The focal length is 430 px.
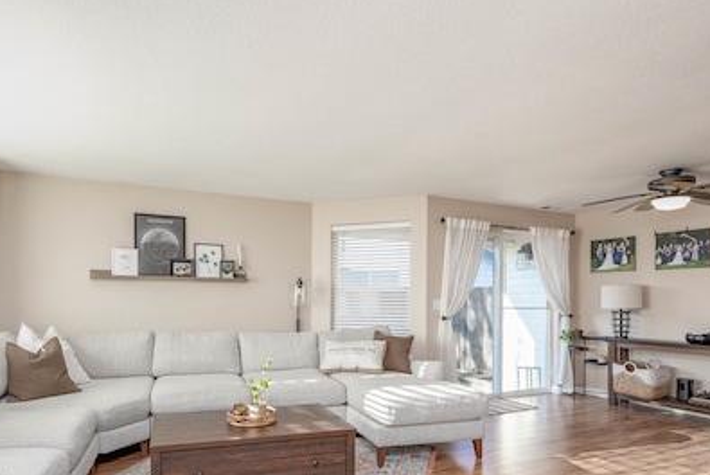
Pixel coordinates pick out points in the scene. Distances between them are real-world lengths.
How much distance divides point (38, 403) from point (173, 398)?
0.90 meters

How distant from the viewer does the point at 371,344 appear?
13.7 ft

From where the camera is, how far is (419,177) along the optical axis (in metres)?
4.29

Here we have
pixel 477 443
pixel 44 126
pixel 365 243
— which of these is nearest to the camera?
pixel 44 126

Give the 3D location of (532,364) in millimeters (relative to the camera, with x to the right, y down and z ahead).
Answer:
(2258, 1708, 5891)

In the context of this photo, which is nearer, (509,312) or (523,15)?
(523,15)

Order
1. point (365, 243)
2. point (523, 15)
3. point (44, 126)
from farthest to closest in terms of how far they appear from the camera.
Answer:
point (365, 243) > point (44, 126) > point (523, 15)

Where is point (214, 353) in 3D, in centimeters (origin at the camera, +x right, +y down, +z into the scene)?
(-137, 113, 386)

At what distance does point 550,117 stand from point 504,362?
3.55m

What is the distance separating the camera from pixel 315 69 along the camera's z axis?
2.22 m

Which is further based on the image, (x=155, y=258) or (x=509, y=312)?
(x=509, y=312)

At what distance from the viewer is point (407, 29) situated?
77.2 inches

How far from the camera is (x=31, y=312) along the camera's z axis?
3.53 meters

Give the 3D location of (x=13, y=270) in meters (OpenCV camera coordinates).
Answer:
(-3.17, 0.30, 3.50)

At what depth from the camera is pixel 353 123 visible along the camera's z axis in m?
2.94

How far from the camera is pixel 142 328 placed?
4003 millimetres

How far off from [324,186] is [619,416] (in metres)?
3.93

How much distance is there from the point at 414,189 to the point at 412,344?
164cm

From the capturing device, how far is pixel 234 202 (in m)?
4.60

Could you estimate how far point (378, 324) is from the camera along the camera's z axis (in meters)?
4.89

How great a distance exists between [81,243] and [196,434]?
260cm

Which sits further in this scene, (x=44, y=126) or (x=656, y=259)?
(x=656, y=259)

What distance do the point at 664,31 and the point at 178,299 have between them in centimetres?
402
